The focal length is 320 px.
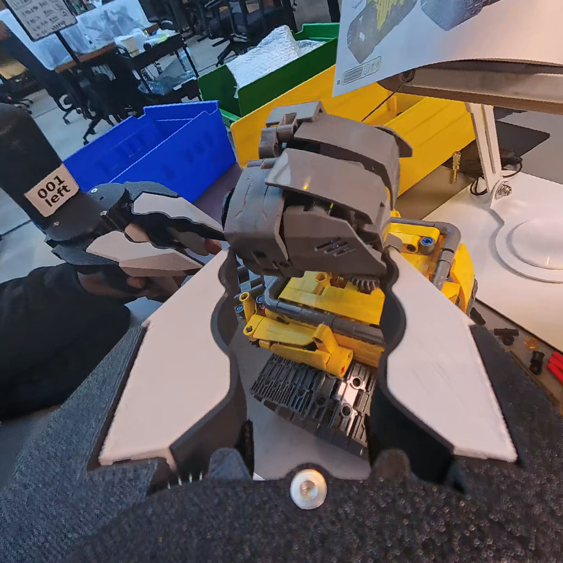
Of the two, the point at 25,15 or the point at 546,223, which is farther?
the point at 25,15

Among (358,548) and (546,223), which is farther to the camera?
(546,223)

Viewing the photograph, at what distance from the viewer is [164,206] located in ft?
0.902

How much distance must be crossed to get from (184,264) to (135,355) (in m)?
0.159

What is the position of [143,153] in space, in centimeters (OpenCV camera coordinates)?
(-26.6, -25.0, 66.2)

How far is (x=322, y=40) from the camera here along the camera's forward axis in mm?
690

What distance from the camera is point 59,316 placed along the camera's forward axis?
1.181 ft

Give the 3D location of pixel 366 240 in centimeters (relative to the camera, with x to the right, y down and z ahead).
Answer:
(3.2, -1.5, 11.7)

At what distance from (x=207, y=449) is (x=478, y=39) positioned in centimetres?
19.6

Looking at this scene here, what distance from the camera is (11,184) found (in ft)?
0.846

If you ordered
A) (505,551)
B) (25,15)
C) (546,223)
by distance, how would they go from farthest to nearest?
(25,15) → (546,223) → (505,551)

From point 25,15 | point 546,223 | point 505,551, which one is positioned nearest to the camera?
point 505,551

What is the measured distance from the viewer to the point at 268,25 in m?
2.991

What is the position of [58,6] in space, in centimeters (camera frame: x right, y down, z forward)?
(-110.1, -137.8, 173.1)

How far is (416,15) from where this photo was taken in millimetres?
168

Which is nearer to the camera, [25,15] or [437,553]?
[437,553]

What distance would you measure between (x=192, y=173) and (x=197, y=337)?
19.65 inches

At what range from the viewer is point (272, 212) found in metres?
0.118

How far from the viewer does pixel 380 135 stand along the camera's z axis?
12.5cm

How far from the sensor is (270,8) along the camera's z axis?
2997 millimetres

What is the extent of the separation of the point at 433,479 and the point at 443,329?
0.123ft

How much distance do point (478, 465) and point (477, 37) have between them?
17.9cm

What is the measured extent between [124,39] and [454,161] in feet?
8.260
